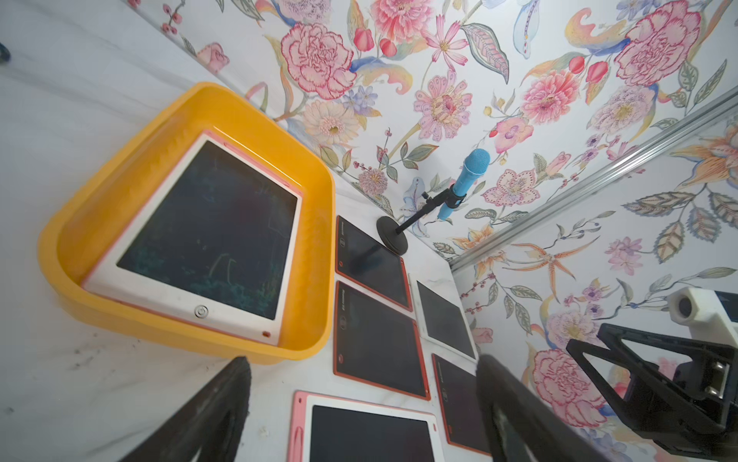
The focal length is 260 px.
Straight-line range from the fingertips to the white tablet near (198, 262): 0.273 metres.
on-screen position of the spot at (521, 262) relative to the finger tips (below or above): Above.
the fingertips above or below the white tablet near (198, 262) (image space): Below.
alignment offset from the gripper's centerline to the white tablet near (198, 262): 0.189 metres to the left / 0.079 metres down.
